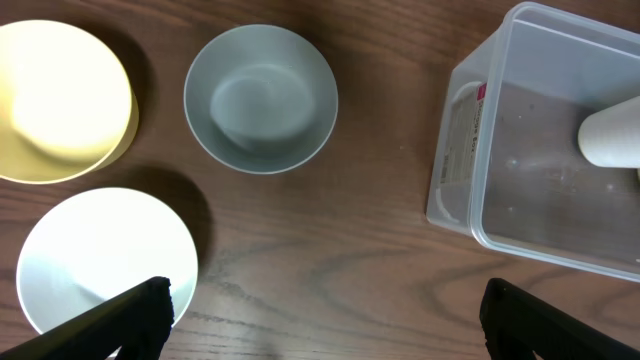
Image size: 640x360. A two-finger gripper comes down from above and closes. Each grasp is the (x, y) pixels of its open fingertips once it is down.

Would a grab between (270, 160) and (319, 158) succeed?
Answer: No

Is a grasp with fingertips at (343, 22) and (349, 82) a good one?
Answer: No

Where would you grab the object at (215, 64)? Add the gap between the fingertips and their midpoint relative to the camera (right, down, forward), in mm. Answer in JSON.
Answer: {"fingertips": [[178, 113], [219, 111]], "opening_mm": 33, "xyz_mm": [-104, -58, 275]}

